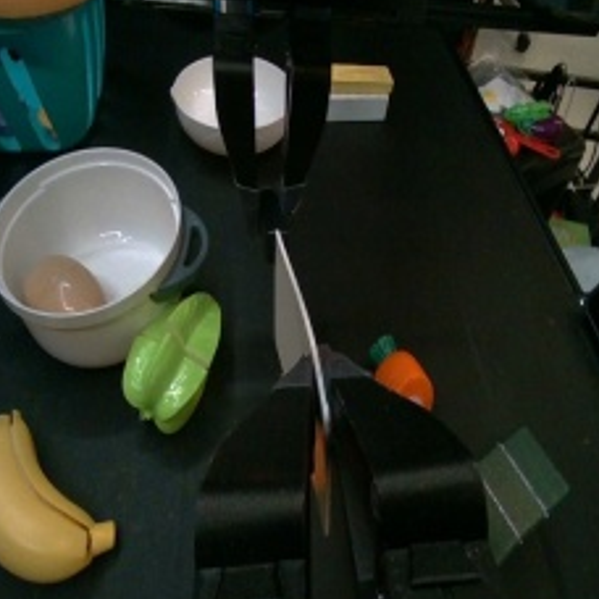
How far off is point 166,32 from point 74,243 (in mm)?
306

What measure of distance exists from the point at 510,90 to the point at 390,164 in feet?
2.475

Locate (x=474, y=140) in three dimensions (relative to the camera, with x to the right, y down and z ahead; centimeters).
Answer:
(20.4, -13.9, 47.2)

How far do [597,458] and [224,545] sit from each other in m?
0.313

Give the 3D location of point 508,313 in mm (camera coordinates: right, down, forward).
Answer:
(177, 9, 342)

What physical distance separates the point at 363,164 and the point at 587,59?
2.801 metres

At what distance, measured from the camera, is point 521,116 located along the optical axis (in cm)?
90.5

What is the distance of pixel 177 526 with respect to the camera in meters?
0.239

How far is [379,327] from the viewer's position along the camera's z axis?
32.5 centimetres

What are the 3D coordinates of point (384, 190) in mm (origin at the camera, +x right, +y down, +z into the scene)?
(86, -82, 410)

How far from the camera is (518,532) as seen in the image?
21.6 cm

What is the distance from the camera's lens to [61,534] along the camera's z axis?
212 millimetres

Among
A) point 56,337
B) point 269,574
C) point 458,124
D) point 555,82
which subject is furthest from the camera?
point 555,82

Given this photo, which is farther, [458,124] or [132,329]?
[458,124]

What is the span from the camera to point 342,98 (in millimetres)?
460

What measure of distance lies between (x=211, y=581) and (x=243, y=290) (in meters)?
0.264

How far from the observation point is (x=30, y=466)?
225mm

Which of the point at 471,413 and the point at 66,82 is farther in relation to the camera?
the point at 66,82

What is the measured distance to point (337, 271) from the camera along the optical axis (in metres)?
0.351

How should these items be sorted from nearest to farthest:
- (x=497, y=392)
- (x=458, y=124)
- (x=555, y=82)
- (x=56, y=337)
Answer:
(x=56, y=337) → (x=497, y=392) → (x=458, y=124) → (x=555, y=82)

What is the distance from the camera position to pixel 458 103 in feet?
1.672

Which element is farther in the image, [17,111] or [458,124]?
[458,124]

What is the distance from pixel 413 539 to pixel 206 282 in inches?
10.99
